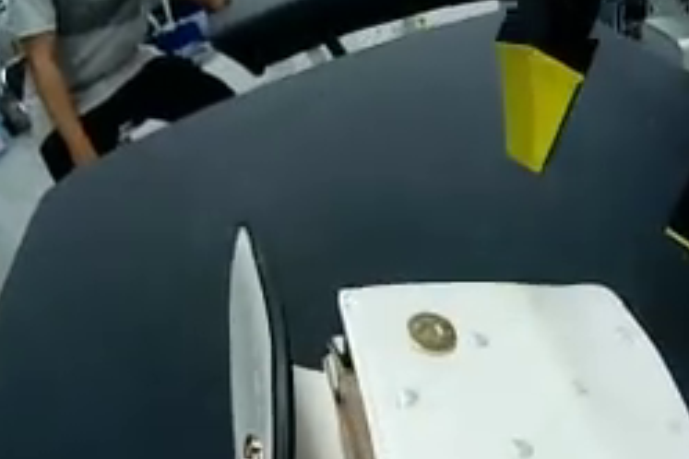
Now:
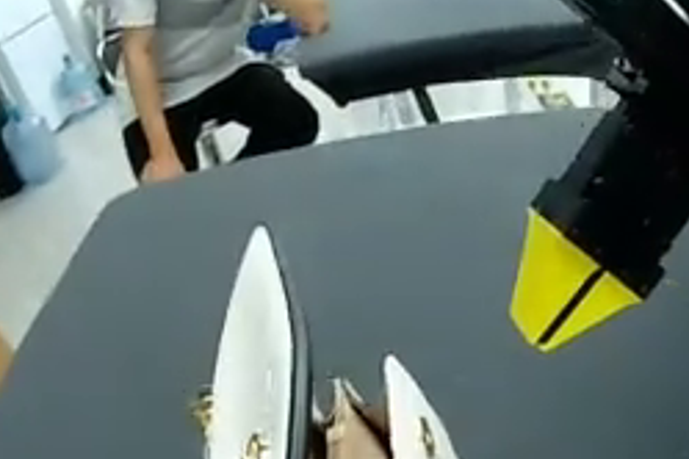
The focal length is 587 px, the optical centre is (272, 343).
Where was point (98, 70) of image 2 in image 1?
[1, 113]
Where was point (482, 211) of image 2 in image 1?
[434, 115]
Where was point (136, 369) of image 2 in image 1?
[113, 328]
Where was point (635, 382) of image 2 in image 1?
[649, 213]
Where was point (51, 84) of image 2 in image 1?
out of view
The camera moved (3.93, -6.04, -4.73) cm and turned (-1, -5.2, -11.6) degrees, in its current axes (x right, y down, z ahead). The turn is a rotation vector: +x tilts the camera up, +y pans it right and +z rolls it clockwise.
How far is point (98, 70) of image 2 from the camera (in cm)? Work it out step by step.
Match in image 1: (1, 113)
Lens distortion: too large to triangulate
Estimated depth ≈ 439.7 cm
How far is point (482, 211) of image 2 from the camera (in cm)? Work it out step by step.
Match in image 1: (434, 115)
Lens distortion: too large to triangulate
Estimated depth ≈ 50.7 cm
